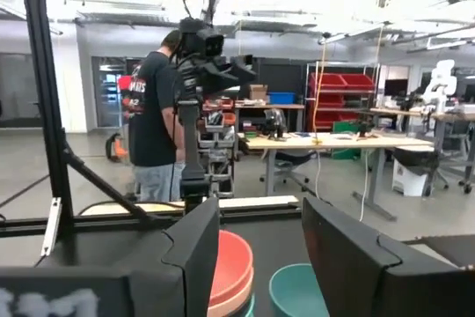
[request] Would you say the peach-orange bowl near (234, 264) is less than 20 centimeters from the gripper's fingertips? (Y/N)
[reply] N
